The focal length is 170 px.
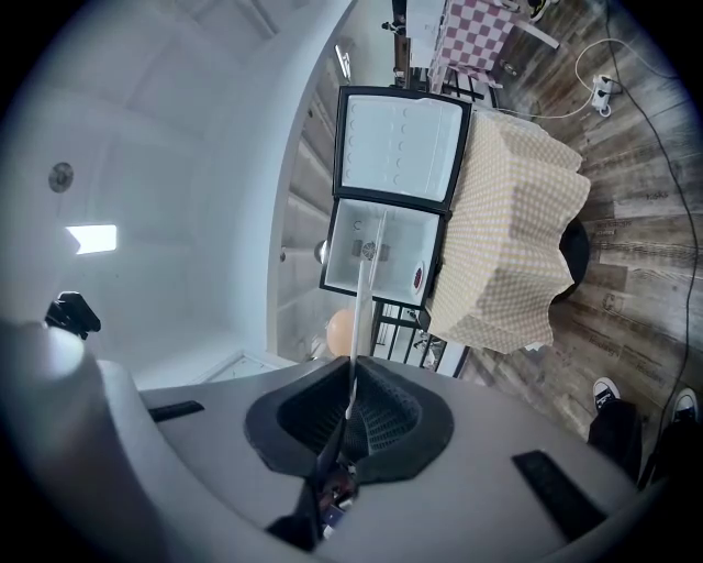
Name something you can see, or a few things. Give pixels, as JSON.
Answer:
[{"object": "plate", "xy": [361, 280]}]

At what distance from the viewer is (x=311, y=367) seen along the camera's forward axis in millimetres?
88

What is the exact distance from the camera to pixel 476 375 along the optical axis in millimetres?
1111

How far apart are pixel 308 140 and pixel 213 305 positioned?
4.137 m

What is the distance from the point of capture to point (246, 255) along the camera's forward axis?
1672mm

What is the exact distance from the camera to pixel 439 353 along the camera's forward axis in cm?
155.7

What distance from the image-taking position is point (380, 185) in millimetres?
556

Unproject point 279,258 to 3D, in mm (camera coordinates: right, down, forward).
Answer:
(-837, -223, 1795)

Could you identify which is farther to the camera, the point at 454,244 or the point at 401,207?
the point at 401,207

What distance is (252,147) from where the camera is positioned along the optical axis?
148.9cm

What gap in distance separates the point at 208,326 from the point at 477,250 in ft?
9.505

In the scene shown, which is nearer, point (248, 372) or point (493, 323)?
point (493, 323)

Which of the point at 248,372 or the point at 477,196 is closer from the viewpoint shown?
the point at 477,196

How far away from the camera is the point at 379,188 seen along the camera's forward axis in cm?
56.2

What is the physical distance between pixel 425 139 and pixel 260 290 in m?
1.888

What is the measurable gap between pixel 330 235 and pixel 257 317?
1.615m

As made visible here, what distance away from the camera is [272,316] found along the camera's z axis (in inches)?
72.69

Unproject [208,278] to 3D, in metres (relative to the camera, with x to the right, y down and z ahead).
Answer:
(-1.947, 0.003, 1.821)
